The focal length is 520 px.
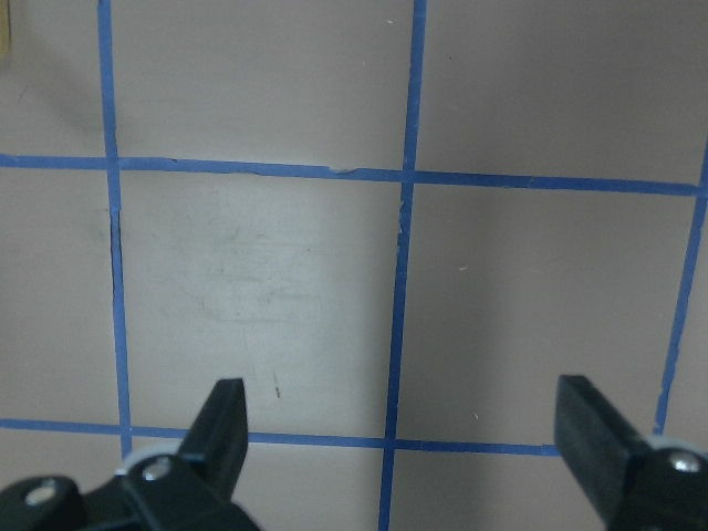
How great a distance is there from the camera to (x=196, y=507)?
0.272 feet

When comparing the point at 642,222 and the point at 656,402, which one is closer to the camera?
the point at 642,222

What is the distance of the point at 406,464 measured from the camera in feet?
1.54

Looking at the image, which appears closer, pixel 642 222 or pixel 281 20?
pixel 281 20

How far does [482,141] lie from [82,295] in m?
0.36

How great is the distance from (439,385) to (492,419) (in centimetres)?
5.8

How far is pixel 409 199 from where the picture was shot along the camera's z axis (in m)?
0.42

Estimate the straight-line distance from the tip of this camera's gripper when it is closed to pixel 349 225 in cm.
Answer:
27.6

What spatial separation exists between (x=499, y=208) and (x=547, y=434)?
0.687ft

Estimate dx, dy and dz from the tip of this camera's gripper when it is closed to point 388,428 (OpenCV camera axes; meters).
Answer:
(0.011, 0.109, 0.304)

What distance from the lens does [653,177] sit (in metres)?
0.41

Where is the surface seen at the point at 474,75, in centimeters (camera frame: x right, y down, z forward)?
(8.6, -14.5, 40.0)

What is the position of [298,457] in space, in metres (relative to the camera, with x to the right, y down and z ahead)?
(-0.059, 0.176, 0.471)

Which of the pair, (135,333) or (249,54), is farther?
(135,333)

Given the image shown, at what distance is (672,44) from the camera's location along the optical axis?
1.293 ft

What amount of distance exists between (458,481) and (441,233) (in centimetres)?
23.1

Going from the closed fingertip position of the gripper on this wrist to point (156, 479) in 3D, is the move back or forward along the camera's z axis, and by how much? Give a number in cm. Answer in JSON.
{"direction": "back", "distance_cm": 6.4}

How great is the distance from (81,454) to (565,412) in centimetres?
47.7

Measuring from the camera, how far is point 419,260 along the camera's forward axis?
1.414 ft

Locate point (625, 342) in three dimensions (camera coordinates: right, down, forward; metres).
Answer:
(0.226, 0.068, 0.445)

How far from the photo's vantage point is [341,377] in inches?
17.87

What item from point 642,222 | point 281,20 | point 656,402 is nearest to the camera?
point 281,20

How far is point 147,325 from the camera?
44.5cm

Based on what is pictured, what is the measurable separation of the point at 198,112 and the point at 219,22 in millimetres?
69

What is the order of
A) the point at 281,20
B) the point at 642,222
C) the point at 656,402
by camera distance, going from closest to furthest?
the point at 281,20, the point at 642,222, the point at 656,402

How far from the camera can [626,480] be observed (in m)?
0.10

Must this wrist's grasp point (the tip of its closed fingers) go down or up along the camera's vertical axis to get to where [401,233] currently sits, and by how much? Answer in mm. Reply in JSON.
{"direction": "up", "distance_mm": 63}
